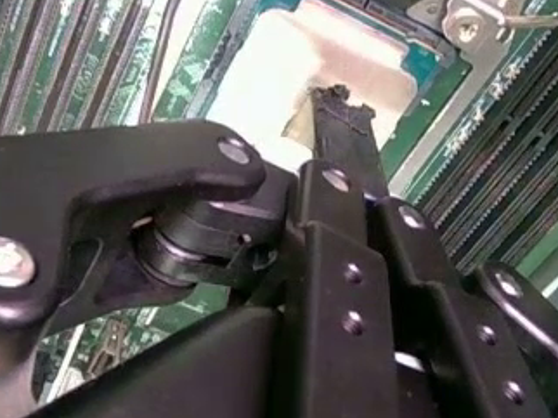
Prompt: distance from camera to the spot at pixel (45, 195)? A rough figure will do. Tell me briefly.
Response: Estimated at 8 cm.

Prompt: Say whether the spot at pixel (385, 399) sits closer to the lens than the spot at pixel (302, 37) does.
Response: yes

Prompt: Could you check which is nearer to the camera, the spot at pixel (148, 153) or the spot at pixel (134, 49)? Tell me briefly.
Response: The spot at pixel (148, 153), I think.

